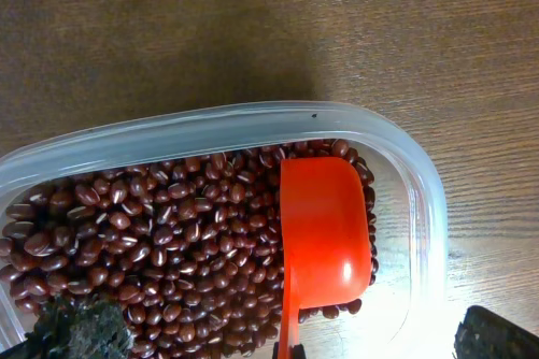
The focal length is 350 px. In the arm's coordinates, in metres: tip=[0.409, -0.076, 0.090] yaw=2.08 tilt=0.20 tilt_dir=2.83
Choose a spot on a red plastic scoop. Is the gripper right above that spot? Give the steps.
Red plastic scoop: at (322, 194)
Going straight down, the gripper lands at: (278, 243)
Offset right in the picture ≈ 0.015 m
Offset up in the picture ≈ 0.025 m
Picture right, in the arm's axes = (cos(yaw), sin(yaw)) = (cos(2.08), sin(2.08)) = (-0.487, 0.873)
Picture up, in the arm's axes = (-sin(yaw), cos(yaw)) = (-0.873, -0.487)
Move = offset right · picture right + offset up · picture up = 0.015 · (-0.487, 0.873) + 0.025 · (-0.873, -0.487) = (-0.029, 0.001) m
Target = tip + move = (0.409, -0.076) + (-0.029, 0.001) = (0.380, -0.075) m
Length of the move = √((-0.029)² + 0.001²) = 0.029 m
Lined up (within 0.02 m)? 0.029 ≥ 0.02, so no
